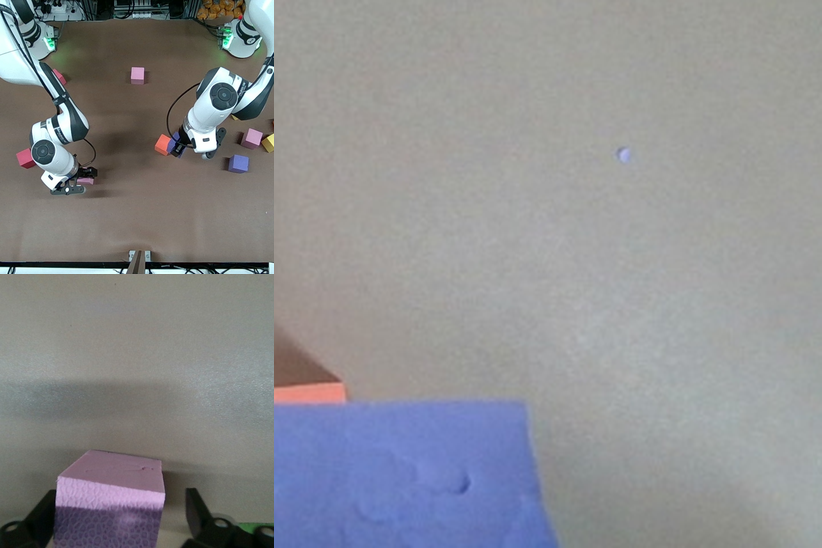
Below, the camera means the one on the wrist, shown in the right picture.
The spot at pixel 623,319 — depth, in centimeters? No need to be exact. 34 cm
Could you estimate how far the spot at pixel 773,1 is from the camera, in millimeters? 323 mm
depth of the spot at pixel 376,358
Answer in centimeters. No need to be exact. 32 cm
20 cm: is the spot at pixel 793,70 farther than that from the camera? Yes
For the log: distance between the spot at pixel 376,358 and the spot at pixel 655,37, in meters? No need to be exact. 0.15 m
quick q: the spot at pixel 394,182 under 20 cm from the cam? No
